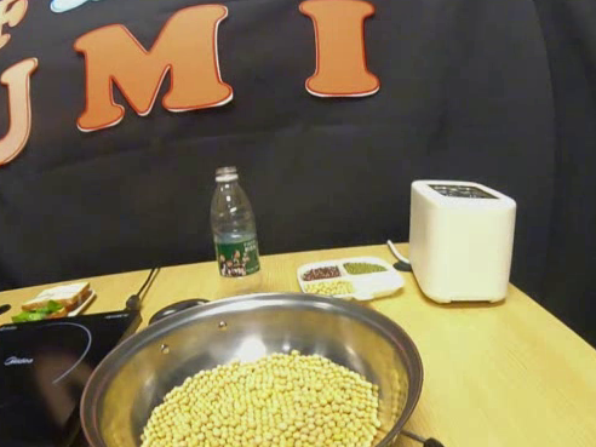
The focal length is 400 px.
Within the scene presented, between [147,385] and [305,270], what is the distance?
0.39m

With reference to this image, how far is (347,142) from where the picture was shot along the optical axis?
2.737 ft

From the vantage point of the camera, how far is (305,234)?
87.0 cm

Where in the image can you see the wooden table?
(556, 411)

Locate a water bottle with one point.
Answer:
[233, 223]

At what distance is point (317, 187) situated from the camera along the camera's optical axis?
85.2cm

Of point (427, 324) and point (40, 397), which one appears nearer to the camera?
point (40, 397)

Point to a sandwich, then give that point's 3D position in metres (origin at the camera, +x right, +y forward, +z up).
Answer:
(57, 299), at (-0.400, 0.543, -0.118)

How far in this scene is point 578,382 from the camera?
10.76 inches

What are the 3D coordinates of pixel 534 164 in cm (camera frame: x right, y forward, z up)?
(56.9, 82.4, 20.0)

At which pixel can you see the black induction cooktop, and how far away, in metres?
(5, 399), 0.267 metres

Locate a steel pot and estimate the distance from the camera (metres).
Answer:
(284, 328), 0.369 metres

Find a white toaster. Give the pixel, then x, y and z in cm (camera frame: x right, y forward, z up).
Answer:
(462, 239), at (20.4, 45.6, -1.5)

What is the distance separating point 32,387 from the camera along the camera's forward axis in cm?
29.0

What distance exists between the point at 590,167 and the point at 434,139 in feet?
1.25

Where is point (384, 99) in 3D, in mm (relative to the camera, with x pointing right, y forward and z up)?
(184, 814, 320)

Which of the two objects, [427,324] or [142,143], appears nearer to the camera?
[427,324]

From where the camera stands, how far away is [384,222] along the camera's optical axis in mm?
872

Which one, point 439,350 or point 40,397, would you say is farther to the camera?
point 439,350

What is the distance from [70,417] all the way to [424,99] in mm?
891

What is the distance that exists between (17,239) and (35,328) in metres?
0.49

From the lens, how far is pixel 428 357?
1.178 ft

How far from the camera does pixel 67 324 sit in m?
0.43
